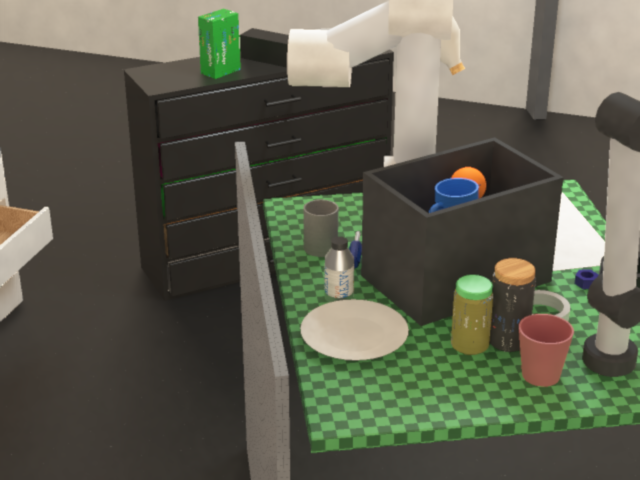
Which is closer to the camera if you compare point 237,466 and the nut near 585,278?
A) point 237,466
B) the nut near 585,278
B

Let me know whether the bottle near 339,271 is farther from the camera than 330 centimetres.
A) No
B) Yes
A

Depth-wise, point 444,263 or point 255,42: which comes first?
A) point 255,42
B) point 444,263
B

How far back from the lens is point 377,261?
A) 451 centimetres
B) 215 centimetres
B

Let me know the depth of the screwdriver near 356,249.
A) 114 centimetres
B) 226 centimetres
C) 445 centimetres
D) 58 centimetres
B

farther from camera: point 72,102 than point 533,201?
A) No
B) Yes
B

